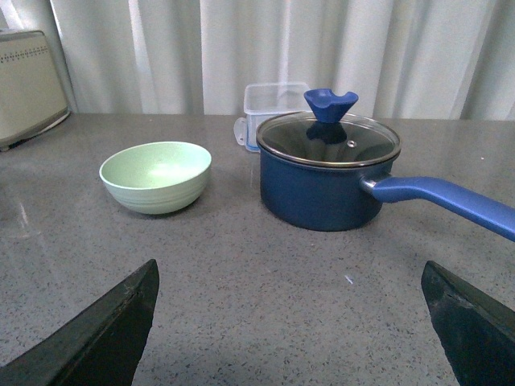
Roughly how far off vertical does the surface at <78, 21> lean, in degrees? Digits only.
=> 3
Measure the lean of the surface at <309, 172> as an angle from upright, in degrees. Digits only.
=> 8
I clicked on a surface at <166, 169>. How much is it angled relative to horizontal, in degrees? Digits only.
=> 55
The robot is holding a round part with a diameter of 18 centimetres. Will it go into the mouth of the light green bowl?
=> No.
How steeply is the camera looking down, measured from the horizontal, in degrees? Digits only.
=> 31
